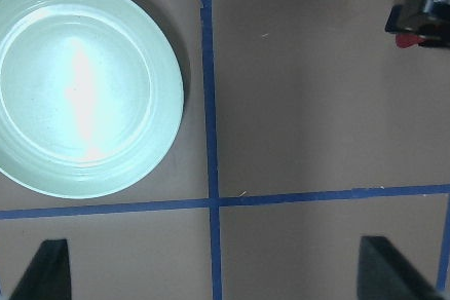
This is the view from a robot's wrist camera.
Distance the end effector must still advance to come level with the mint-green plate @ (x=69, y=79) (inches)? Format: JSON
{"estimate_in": 11.1}
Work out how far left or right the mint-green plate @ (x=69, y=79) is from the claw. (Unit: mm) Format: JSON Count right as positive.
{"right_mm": -116}
